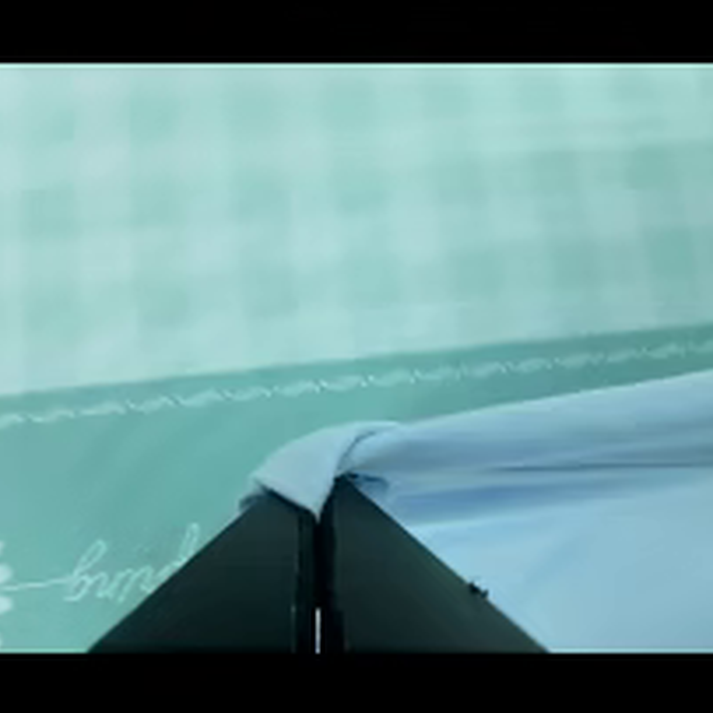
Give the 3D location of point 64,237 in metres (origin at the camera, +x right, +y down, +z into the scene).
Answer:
(-0.214, -0.088, 0.613)

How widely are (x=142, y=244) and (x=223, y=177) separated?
0.080 metres

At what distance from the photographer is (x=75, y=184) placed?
62.4 centimetres

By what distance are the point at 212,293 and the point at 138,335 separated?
0.061m

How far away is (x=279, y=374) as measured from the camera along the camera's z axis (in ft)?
1.966

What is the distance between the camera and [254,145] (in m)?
0.647

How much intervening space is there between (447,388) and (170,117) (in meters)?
0.296

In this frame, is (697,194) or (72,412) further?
(697,194)

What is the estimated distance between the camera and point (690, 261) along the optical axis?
652 millimetres

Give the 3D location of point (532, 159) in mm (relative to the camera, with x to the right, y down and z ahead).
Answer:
(136, -153, 662)

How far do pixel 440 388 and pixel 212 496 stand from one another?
178 millimetres

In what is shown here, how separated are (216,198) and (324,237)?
0.087 m

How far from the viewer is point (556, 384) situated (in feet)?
2.023

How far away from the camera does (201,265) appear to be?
2.021 feet

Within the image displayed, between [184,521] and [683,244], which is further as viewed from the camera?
[683,244]

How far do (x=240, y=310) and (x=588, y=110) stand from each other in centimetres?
32.0

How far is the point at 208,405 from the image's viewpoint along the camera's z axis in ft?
1.934

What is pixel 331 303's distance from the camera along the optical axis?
61.6 cm

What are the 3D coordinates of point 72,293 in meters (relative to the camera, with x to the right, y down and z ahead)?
(-0.205, -0.046, 0.602)

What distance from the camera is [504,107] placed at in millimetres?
673
